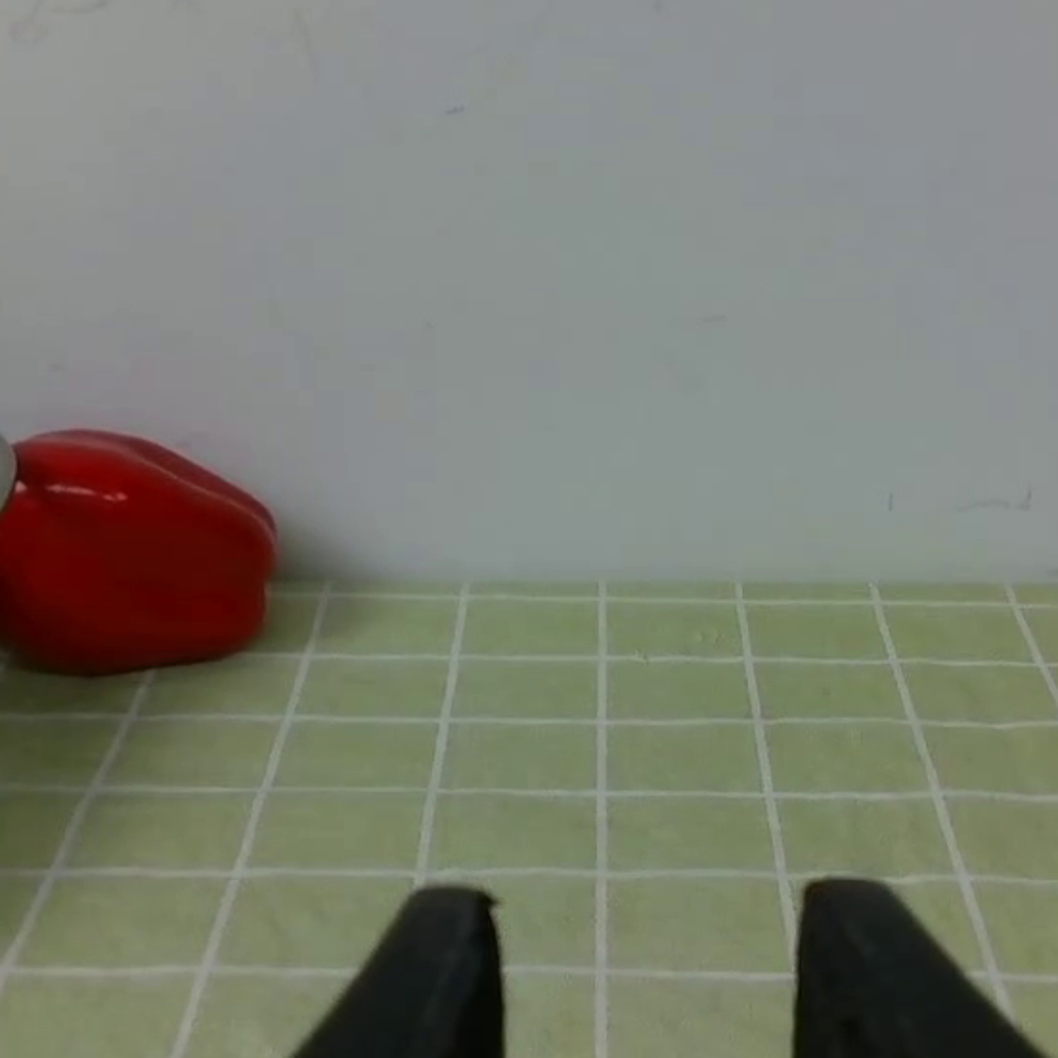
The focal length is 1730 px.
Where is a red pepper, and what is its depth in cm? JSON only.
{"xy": [129, 559], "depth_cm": 53.3}
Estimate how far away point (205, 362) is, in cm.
58.4
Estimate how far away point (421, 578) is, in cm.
61.9
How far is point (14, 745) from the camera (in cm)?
51.6
